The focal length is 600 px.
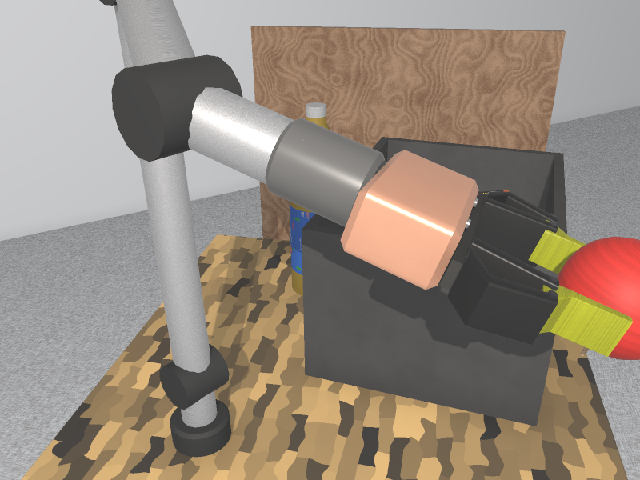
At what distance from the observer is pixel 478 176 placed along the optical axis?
1010mm

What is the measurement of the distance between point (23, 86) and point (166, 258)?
7.870ft

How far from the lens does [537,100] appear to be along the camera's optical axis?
130.1 cm

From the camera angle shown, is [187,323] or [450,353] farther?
[450,353]

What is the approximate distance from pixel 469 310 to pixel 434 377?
19.71 inches

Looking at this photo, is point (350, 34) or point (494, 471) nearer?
point (494, 471)

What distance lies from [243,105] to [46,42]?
2621 mm

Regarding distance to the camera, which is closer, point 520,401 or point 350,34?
point 520,401

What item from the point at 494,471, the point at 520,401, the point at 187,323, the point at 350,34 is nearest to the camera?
the point at 187,323

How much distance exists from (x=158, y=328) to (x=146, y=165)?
16.89 inches

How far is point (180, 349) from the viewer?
631 mm

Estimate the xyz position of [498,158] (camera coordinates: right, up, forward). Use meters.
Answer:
(0.296, 0.136, 0.986)

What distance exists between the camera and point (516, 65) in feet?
4.19

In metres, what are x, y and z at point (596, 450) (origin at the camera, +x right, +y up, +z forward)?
(0.319, -0.243, 0.688)

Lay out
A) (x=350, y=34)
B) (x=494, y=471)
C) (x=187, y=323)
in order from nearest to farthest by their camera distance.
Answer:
(x=187, y=323)
(x=494, y=471)
(x=350, y=34)

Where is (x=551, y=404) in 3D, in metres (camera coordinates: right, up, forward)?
(0.294, -0.209, 0.757)

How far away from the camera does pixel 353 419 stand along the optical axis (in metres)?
0.74

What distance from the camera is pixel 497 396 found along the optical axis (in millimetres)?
723

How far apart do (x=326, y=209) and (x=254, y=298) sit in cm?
68.7

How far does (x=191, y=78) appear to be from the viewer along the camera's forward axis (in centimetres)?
33.3

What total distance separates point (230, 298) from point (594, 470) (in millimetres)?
582

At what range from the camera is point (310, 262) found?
0.73 m

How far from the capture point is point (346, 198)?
1.028 feet
